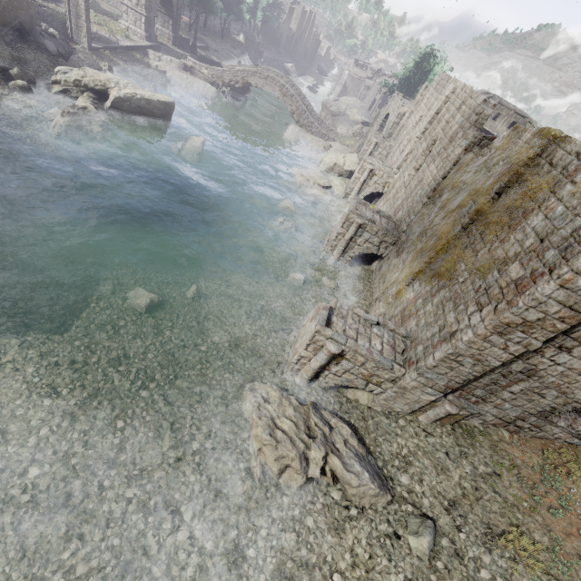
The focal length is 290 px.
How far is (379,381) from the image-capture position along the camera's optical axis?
10062 mm

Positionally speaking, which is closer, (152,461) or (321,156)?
(152,461)

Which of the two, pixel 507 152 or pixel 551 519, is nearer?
pixel 551 519

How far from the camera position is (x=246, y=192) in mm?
22656

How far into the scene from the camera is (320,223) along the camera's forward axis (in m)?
21.8

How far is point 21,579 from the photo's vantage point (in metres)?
5.93

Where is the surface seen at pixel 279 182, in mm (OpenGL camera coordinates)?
(-996, 9443, -25500)

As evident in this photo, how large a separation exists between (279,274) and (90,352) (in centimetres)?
944

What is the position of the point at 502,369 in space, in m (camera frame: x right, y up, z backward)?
(6.25, -2.34, -8.56)

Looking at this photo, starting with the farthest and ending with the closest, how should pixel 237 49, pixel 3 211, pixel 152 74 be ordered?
1. pixel 237 49
2. pixel 152 74
3. pixel 3 211

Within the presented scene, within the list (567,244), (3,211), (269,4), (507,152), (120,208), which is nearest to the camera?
(567,244)

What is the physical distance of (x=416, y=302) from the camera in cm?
1168

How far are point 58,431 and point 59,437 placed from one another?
0.16 meters

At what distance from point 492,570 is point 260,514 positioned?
614 centimetres

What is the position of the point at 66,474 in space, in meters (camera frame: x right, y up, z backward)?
(-5.64, -4.63, -7.32)

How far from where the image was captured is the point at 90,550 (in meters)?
6.50

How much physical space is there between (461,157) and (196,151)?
18.4 metres

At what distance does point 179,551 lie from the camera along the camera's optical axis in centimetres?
686

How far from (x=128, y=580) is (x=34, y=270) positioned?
10650mm

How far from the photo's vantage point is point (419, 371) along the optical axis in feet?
29.5

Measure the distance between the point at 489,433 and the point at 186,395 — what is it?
10635 mm

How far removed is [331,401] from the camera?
10.8 metres

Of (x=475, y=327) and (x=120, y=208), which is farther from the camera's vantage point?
(x=120, y=208)
